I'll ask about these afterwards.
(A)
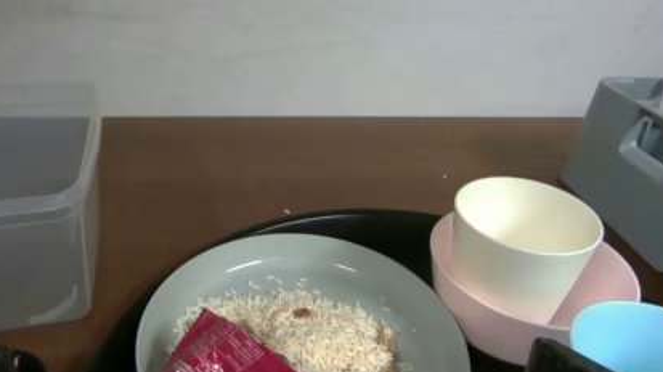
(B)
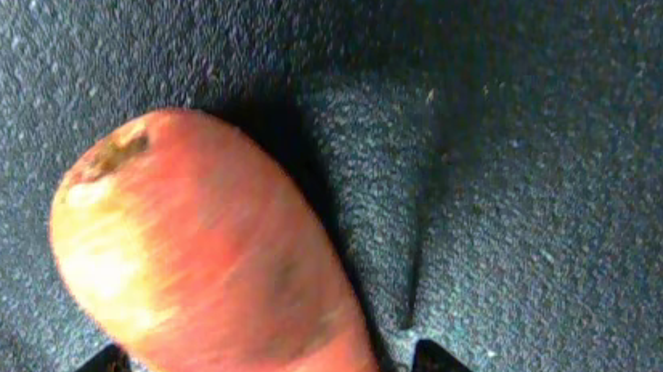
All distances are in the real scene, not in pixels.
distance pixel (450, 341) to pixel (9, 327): 88 mm
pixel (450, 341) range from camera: 108 mm
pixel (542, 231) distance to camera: 98 mm
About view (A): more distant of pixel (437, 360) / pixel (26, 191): pixel (26, 191)
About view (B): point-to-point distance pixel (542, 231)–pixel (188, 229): 65 mm
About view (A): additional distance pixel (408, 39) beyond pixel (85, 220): 331 mm
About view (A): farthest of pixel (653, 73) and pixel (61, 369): pixel (653, 73)
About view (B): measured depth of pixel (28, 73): 76 mm
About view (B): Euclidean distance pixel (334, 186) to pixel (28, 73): 52 mm
